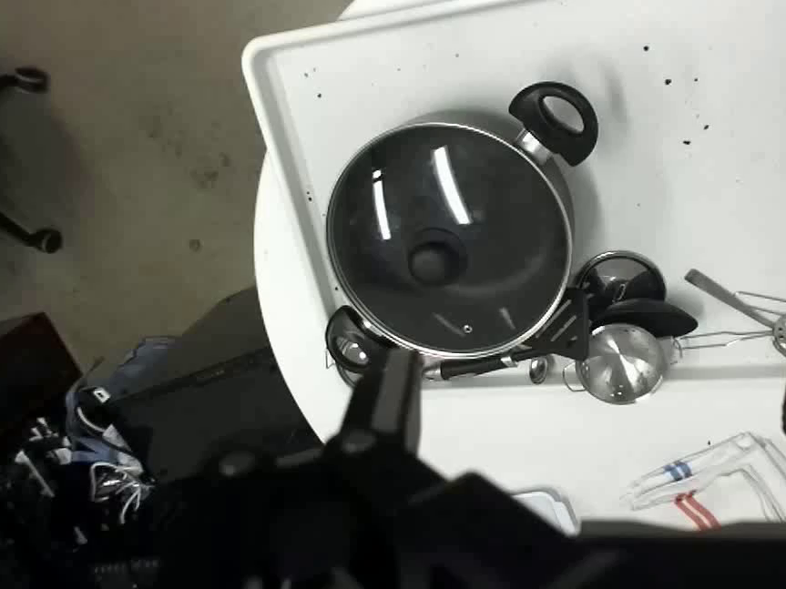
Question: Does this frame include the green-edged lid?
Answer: No.

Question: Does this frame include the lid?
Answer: Yes.

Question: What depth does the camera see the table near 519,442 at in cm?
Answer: 88.9

